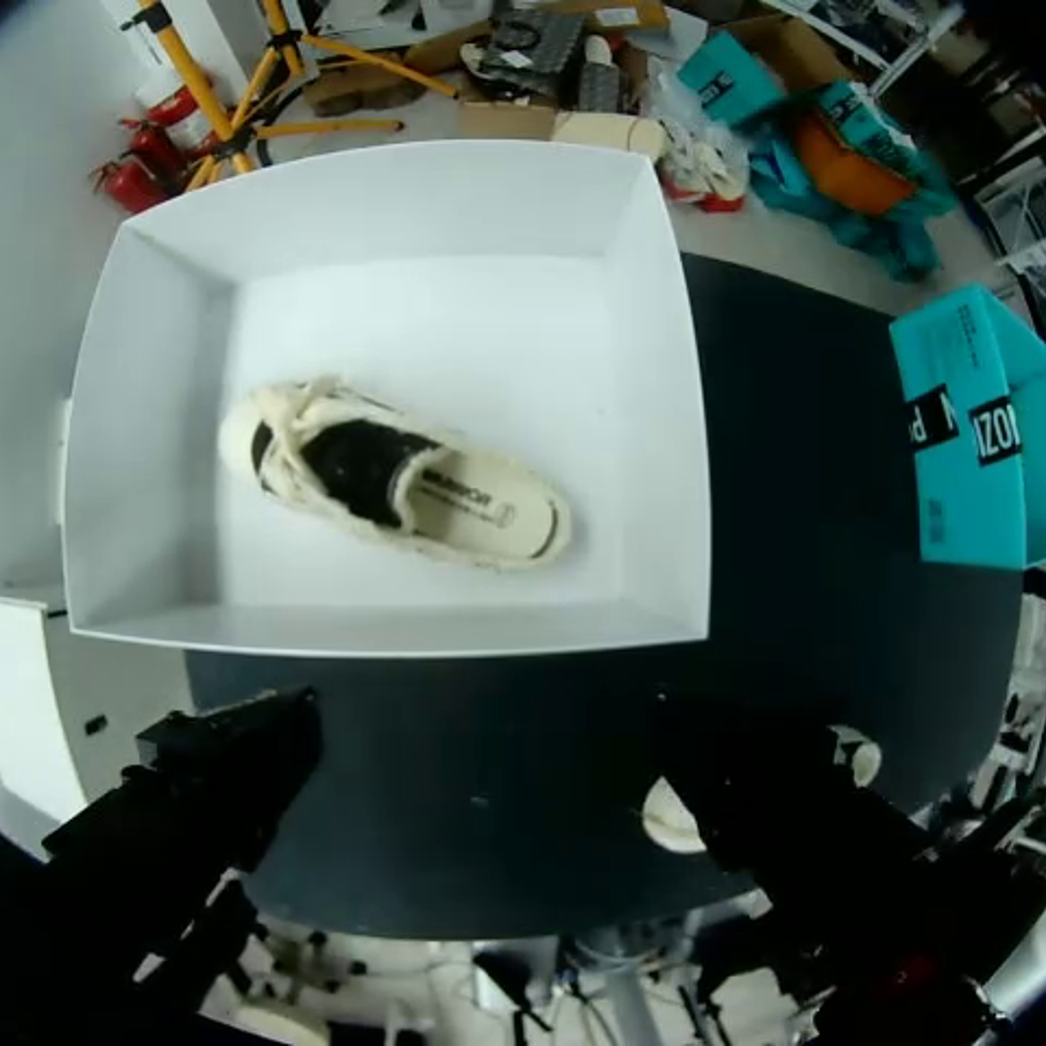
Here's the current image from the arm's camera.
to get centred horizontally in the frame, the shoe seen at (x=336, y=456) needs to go right.
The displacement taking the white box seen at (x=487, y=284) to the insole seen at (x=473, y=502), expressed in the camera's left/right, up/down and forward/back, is 1 cm to the left, 18 cm down and 3 cm back.
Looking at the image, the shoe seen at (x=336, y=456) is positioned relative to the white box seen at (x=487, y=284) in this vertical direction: down.
